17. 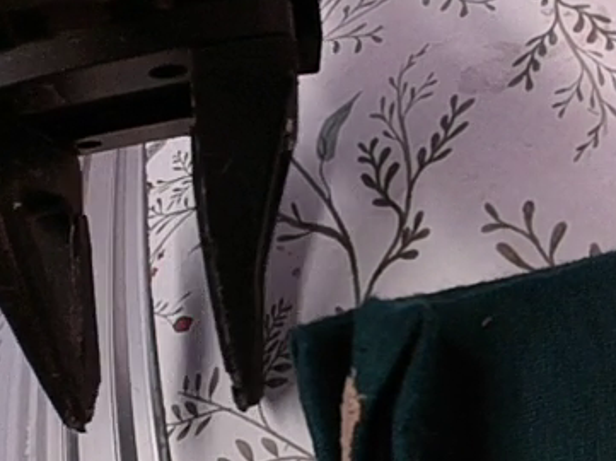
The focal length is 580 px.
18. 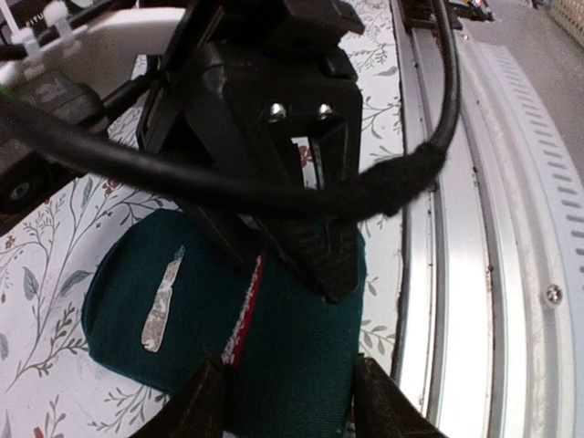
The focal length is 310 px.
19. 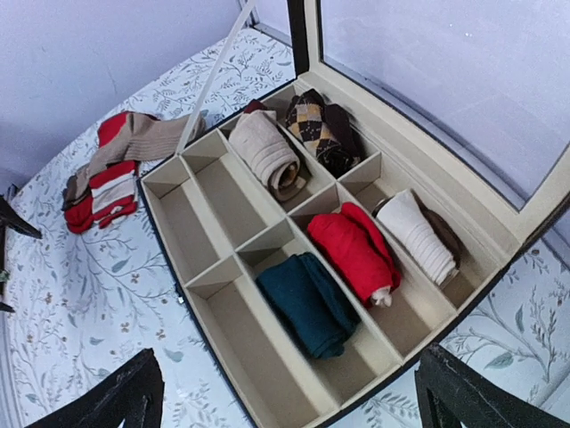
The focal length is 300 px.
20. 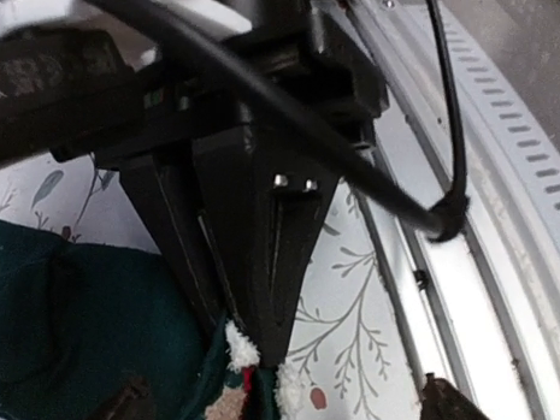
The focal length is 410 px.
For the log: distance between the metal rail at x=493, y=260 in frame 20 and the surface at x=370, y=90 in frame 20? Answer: About 10.1 cm, straight-line.
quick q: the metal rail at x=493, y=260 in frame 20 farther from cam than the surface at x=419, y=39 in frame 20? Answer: no
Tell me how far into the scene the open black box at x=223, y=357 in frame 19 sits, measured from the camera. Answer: The open black box at x=223, y=357 in frame 19 sits about 22.8 cm away.
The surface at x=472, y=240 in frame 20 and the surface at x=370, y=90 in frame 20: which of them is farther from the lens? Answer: The surface at x=472, y=240 in frame 20, I'd say.
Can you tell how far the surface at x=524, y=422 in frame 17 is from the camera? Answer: 8.6 cm.
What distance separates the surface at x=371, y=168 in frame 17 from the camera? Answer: The depth is 16.4 cm.
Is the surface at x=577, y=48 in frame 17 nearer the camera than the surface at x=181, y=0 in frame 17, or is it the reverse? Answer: I'd say the surface at x=181, y=0 in frame 17.
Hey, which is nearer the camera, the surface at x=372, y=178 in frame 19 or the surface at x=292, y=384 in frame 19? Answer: The surface at x=292, y=384 in frame 19 is the nearer one.
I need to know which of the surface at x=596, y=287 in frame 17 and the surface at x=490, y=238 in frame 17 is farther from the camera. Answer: The surface at x=490, y=238 in frame 17 is farther.
